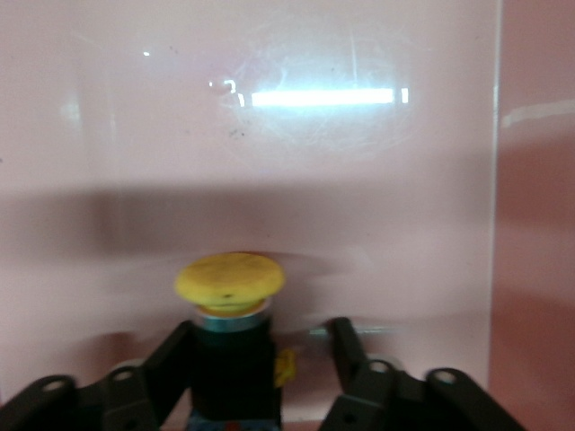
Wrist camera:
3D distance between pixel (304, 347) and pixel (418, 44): 12.9 cm
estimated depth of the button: 12.3 cm
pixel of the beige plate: No beige plate in view
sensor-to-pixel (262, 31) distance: 12.9 cm
